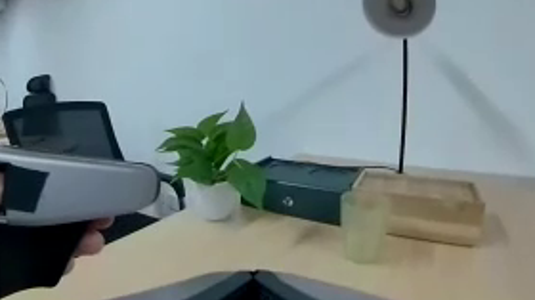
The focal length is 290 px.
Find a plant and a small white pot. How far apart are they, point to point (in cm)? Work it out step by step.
Plant: pixel (205, 150), depth ≈ 54.3 cm
Small white pot: pixel (213, 203), depth ≈ 53.2 cm
Offset across the image ≈ 10.2 cm
Depth offset = 54.3 − 53.2 = 1.1 cm
Straight-line distance = √(offset across the image² + depth offset²) = √(10.2² + 1.1²) = 10.3 cm
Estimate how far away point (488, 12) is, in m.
0.671
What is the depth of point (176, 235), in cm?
50.0
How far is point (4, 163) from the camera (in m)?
0.094
